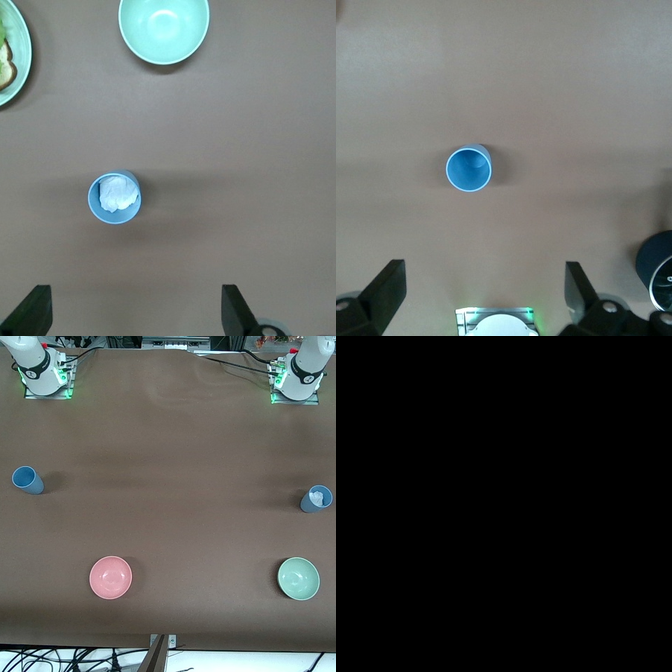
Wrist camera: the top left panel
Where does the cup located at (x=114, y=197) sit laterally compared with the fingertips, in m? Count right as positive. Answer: -0.060
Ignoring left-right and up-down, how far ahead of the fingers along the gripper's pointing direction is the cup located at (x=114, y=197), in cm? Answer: 32.1
